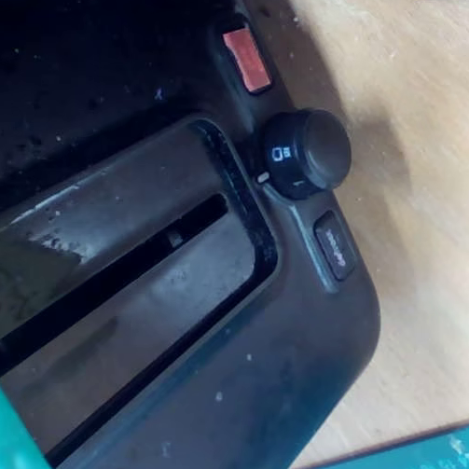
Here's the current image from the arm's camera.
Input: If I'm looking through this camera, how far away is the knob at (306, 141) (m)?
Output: 0.277m
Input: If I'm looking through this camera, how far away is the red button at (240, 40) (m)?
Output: 0.286m
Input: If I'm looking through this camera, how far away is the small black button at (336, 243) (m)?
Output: 0.310m
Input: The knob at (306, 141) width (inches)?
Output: 1.4in
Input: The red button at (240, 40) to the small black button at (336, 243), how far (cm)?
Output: 9.7cm
